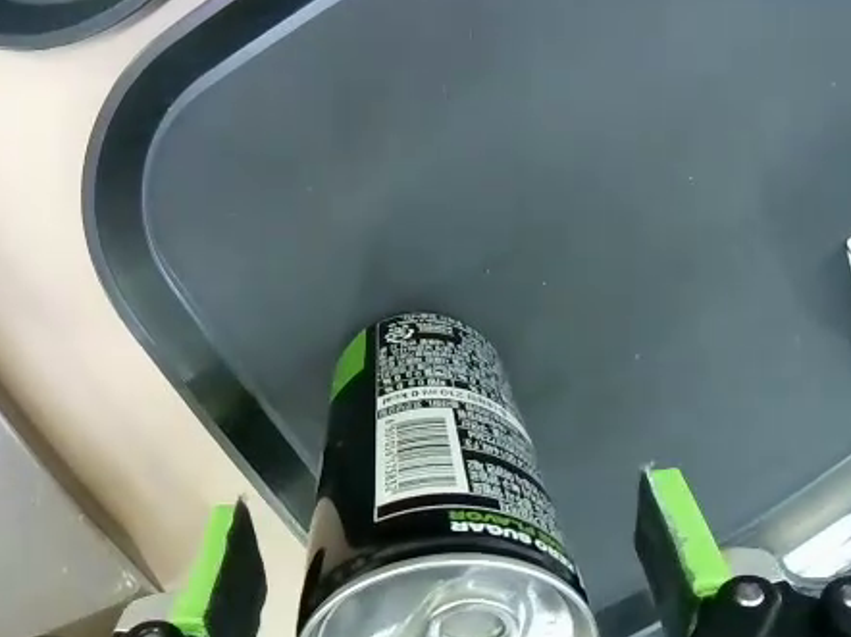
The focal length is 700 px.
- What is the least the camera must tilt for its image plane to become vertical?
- 69°
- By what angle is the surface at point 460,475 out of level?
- 88°
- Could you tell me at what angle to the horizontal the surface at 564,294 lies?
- 0°
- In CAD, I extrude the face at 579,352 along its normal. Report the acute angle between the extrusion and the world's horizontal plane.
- 90°
